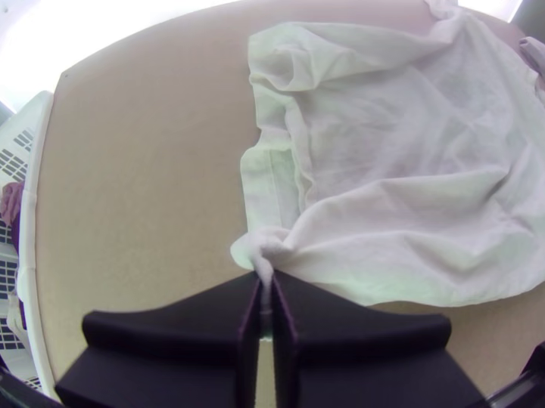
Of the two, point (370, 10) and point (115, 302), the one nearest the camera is point (115, 302).
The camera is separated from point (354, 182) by 21cm.
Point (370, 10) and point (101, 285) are 53cm apart.
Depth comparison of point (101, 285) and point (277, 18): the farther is point (277, 18).
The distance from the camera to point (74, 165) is 25cm.
